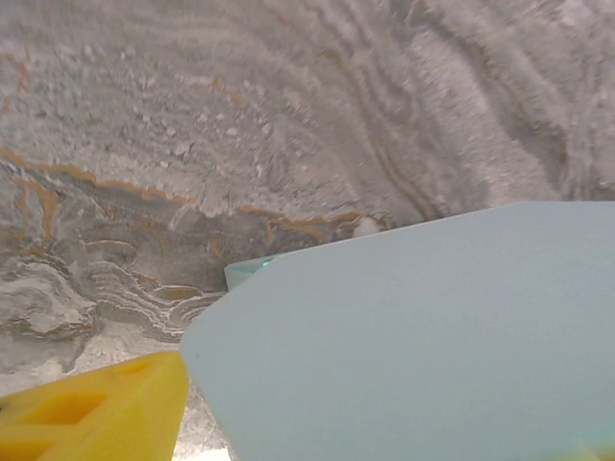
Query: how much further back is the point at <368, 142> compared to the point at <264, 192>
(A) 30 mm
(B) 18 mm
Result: (A)
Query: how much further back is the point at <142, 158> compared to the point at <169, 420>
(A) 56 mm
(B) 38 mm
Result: (A)
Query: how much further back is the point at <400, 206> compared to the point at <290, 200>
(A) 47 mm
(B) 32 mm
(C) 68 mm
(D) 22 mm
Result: (B)
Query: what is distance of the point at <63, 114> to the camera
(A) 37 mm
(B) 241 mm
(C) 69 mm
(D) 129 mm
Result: (D)
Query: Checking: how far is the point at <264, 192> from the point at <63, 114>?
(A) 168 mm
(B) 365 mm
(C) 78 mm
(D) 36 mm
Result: (C)
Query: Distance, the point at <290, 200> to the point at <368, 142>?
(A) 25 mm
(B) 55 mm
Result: (B)
